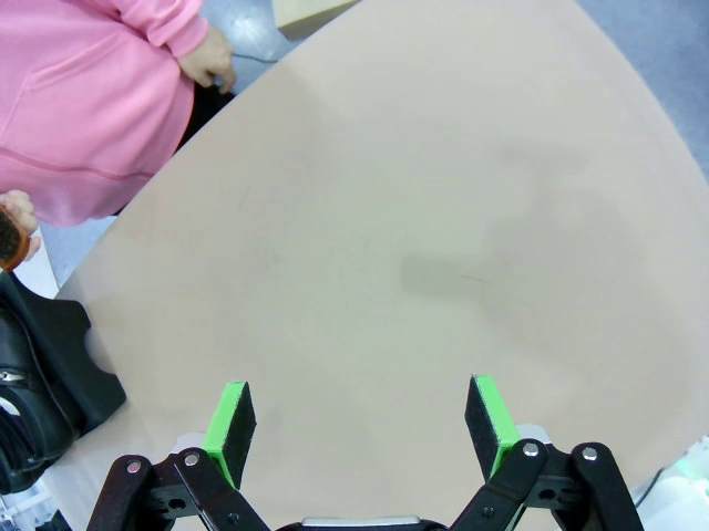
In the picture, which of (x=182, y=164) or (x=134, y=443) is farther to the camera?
(x=134, y=443)

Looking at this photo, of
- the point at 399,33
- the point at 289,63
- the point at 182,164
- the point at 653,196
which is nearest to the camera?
the point at 653,196

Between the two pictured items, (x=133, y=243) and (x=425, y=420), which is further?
(x=133, y=243)

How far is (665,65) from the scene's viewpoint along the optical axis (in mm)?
954

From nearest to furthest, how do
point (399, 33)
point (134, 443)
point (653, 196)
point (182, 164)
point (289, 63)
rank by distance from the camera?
point (653, 196)
point (399, 33)
point (289, 63)
point (182, 164)
point (134, 443)

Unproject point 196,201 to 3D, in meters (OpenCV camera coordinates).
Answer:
(-0.180, -0.082, 0.430)

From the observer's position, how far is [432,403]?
0.369 metres

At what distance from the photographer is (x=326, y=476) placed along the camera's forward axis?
1.328 feet

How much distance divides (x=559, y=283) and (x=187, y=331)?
1.318 ft

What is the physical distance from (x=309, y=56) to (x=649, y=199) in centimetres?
37.2

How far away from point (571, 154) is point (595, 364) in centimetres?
19.7

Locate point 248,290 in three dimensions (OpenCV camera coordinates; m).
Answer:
(-0.112, 0.018, 0.416)

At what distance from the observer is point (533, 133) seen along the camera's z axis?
330 mm

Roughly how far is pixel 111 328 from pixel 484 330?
0.474 meters

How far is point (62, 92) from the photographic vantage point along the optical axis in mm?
344

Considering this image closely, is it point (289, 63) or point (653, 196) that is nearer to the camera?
point (653, 196)

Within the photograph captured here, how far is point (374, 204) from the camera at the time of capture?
37.5 cm

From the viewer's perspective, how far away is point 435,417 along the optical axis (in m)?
0.369

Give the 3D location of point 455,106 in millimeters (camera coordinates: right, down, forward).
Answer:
(95, -157, 348)

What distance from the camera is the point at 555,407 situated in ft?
1.104

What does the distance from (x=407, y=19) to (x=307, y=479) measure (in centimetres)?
50.9

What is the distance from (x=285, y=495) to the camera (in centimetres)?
42.1

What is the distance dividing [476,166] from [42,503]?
10.956ft
